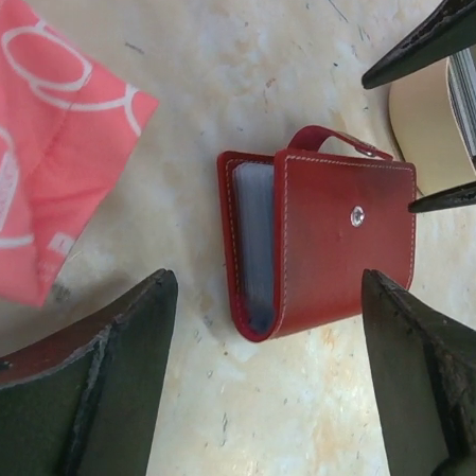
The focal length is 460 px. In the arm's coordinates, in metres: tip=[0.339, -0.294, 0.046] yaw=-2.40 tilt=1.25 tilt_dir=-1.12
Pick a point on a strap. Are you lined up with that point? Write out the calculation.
Strap: at (311, 136)
Spot straight below the gripper: (205, 291)
Offset right in the picture ≈ 0.045 m
Offset up in the picture ≈ 0.074 m
Picture right, in the arm's axes = (cos(yaw), sin(yaw)) = (cos(-2.40), sin(-2.40)) = (-0.737, -0.675)
Picture up, in the arm's axes = (-sin(yaw), cos(yaw)) = (0.675, -0.737)
Move = offset right · picture right + offset up · picture up = 0.045 · (-0.737, -0.675) + 0.074 · (0.675, -0.737) = (0.017, -0.085) m
Goal = tip + move = (0.339, -0.294) + (0.017, -0.085) = (0.356, -0.379) m
Distance to move = √(0.017² + (-0.085)²) = 0.087 m
Lined up (within 0.02 m)? 0.087 ≥ 0.02, so no
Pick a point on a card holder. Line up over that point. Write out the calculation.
Card holder: at (317, 216)
Spot straight below the gripper: (205, 291)
Offset right in the picture ≈ 0.029 m
Offset up in the picture ≈ 0.029 m
Picture right, in the arm's axes = (cos(yaw), sin(yaw)) = (cos(-2.40), sin(-2.40)) = (-0.737, -0.675)
Picture up, in the arm's axes = (-sin(yaw), cos(yaw)) = (0.675, -0.737)
Move = offset right · picture right + offset up · picture up = 0.029 · (-0.737, -0.675) + 0.029 · (0.675, -0.737) = (-0.002, -0.041) m
Goal = tip + move = (0.339, -0.294) + (-0.002, -0.041) = (0.337, -0.335) m
Distance to move = √((-0.002)² + (-0.041)²) = 0.041 m
Lined up already (within 0.02 m)? 0.041 ≥ 0.02, so no
